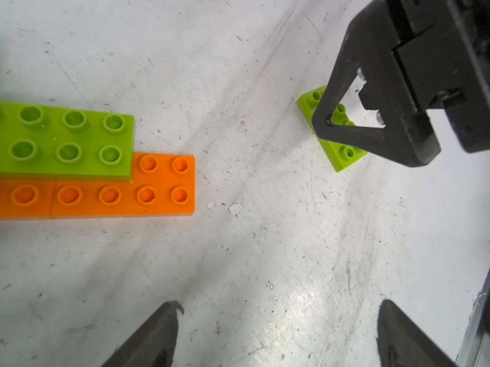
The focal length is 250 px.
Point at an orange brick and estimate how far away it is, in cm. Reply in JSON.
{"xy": [159, 190], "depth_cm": 12.7}
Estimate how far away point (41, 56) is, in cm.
13.7
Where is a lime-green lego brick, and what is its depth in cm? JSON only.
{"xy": [344, 155], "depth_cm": 18.5}
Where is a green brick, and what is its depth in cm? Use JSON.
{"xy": [14, 141], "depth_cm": 10.4}
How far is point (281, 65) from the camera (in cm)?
20.3
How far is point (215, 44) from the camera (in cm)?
18.4
